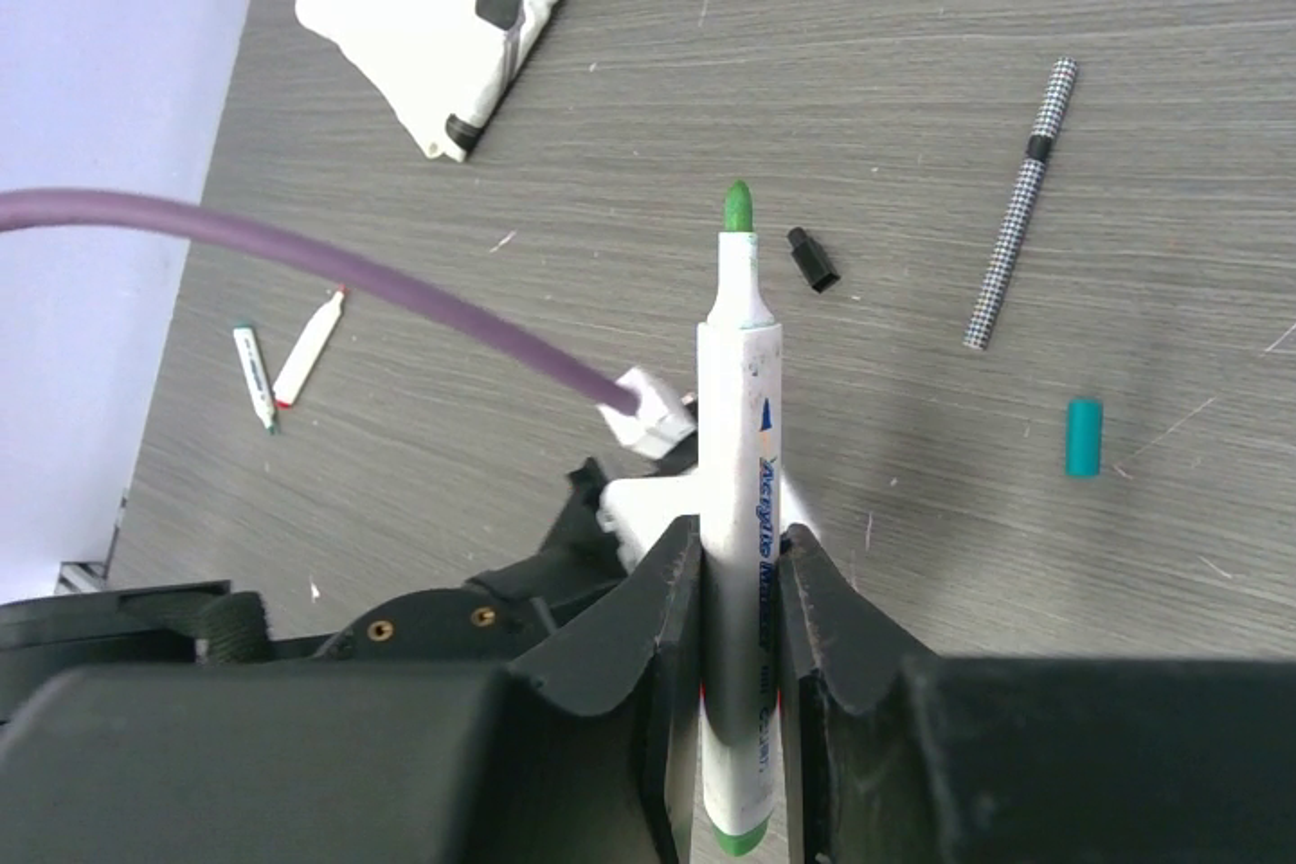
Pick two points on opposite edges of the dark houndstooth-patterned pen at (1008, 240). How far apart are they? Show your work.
True size ~ 13.0 cm
Opposite edges: (973, 348), (1068, 59)
Apparent size = sqrt((1068 - 973)**2 + (348 - 59)**2) = 304 px
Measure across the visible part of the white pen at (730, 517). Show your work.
True size ~ 1.2 cm
Opposite edges: (701, 517), (776, 517)
Apparent size = 776 - 701 = 75 px
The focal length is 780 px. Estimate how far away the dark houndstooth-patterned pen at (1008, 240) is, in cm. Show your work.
Distance = focal length * true size / apparent size = 780 * 13.0 / 304 = 33.4 cm
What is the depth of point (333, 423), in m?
0.575
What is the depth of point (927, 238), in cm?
36.1
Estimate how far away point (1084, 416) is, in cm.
31.0
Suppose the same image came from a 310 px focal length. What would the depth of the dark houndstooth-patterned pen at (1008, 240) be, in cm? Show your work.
Distance = focal length * true size / apparent size = 310 * 13.0 / 304 = 13.3 cm
